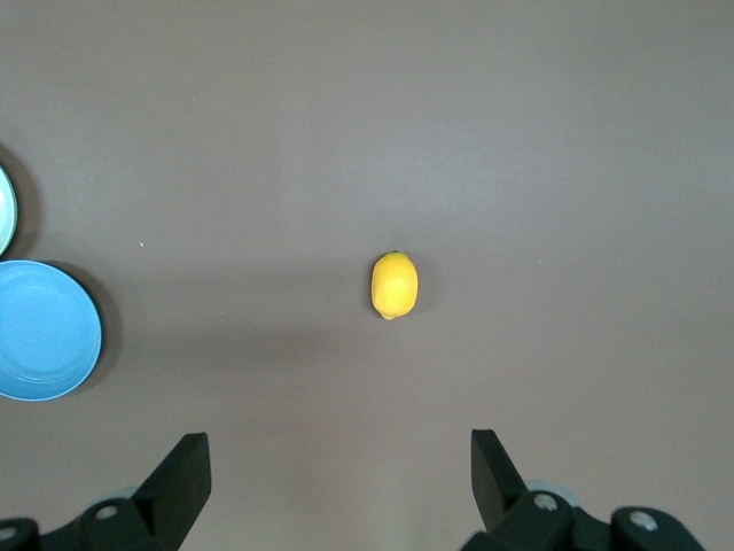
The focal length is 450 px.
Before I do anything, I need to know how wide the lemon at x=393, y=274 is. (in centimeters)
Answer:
5.9 centimeters.
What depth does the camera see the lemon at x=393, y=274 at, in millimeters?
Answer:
566 millimeters.
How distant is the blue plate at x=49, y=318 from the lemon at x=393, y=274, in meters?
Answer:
0.486 meters.
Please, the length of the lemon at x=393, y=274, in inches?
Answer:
3.4 inches.
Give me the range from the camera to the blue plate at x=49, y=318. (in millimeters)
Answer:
616 millimeters.
